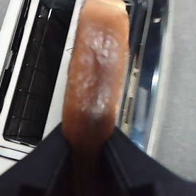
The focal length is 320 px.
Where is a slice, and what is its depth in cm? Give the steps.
Location: (94, 74)
Opposite edges: (62, 108), (117, 115)
Size in the image = sqrt((117 - 62)**2 + (115 - 108)**2) = 55 px
Actual size ~ 1.7 cm
Depth = focal length * actual size / size in the image = 320 * 1.7 / 55 = 9.9 cm
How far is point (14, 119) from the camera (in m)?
0.297
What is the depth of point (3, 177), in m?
0.081
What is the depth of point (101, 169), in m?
0.105
